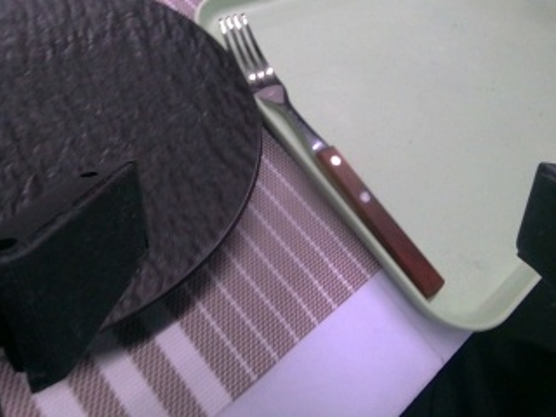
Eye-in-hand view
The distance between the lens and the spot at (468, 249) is 8.2 in.
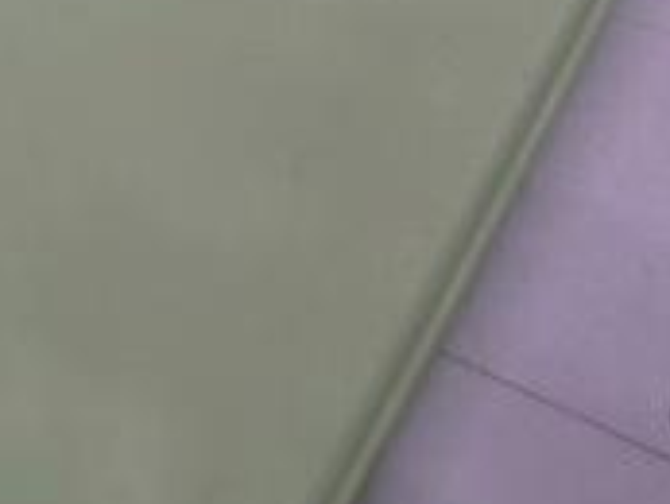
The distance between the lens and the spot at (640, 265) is 7.4 in.
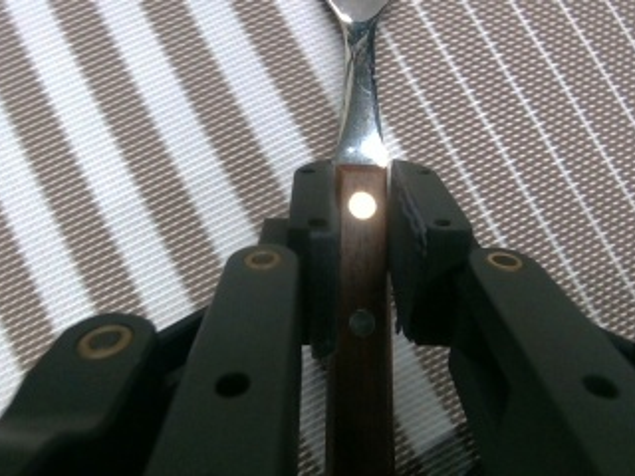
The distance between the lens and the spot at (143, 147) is 4.4 in.
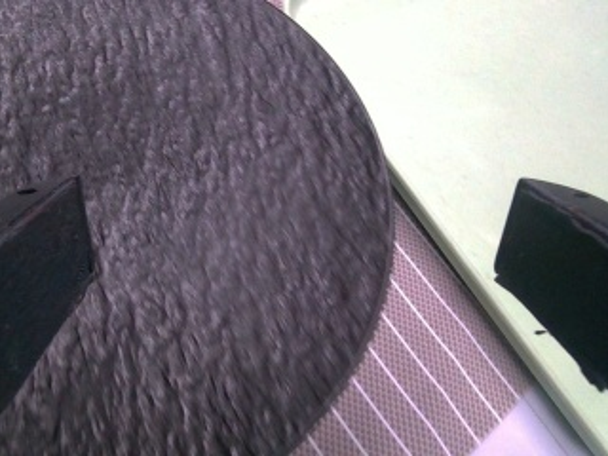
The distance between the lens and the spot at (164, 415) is 4.7 in.
